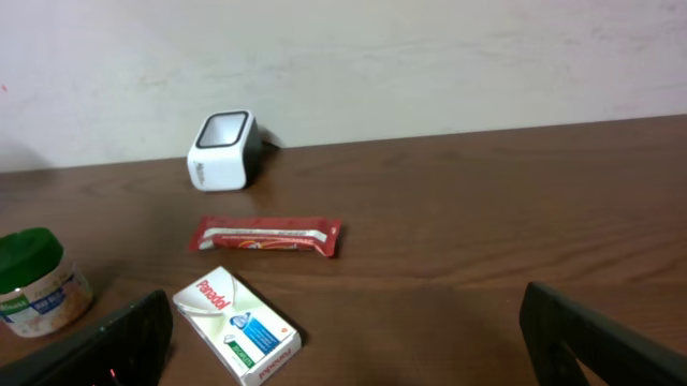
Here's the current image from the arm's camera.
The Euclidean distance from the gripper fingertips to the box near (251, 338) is 0.20 meters.
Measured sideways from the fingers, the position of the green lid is 0.27 meters to the left.
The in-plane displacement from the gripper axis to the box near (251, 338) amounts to 0.07 meters to the left and 0.14 meters down.
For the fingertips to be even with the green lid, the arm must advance 0.18 meters.
